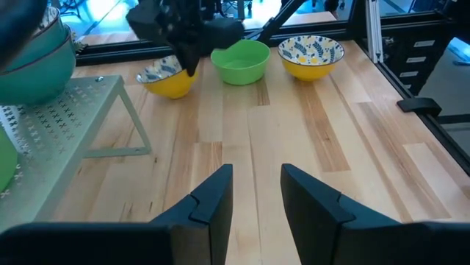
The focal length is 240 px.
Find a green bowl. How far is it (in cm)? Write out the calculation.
Pixel: (240, 61)
Endpoints: (218, 72), (269, 52)
Size in pixels = sqrt((269 - 218)^2 + (72 - 52)^2) = 55 px
Real size: about 11.3 cm
Distance = focal length * real size / size in pixels = 240 * 11.3 / 55 = 49.3 cm
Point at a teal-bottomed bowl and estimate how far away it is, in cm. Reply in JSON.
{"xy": [33, 83], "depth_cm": 22.6}
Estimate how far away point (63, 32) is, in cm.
24.0
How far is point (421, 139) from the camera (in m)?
0.351
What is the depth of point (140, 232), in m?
0.035
